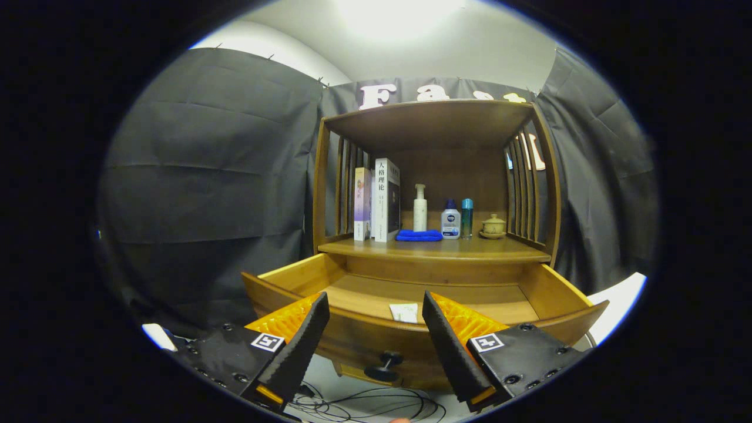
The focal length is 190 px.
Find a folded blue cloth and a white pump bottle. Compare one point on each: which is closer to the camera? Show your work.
Folded blue cloth: at (418, 235), depth ≈ 52.2 cm
White pump bottle: at (419, 208), depth ≈ 58.0 cm
Depths: 52.2 < 58.0
Closer: folded blue cloth
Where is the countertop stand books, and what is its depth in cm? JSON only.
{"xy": [379, 201], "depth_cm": 52.0}
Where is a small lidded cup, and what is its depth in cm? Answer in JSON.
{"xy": [493, 225], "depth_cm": 49.4}
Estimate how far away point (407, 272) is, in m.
0.45
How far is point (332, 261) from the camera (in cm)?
45.4
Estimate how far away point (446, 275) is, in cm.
41.8
